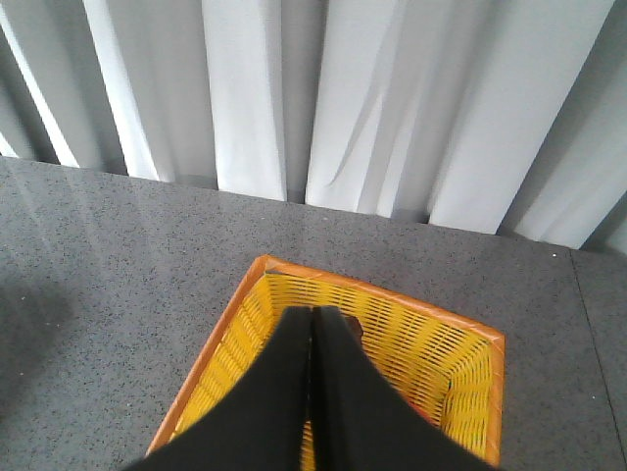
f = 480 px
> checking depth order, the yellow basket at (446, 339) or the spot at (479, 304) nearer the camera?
yellow basket at (446, 339)
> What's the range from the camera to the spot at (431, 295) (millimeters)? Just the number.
618
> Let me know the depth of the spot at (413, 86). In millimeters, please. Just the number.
540
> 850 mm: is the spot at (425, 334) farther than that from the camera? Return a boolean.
False
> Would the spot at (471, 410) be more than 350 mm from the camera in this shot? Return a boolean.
True
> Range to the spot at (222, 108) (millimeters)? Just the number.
598
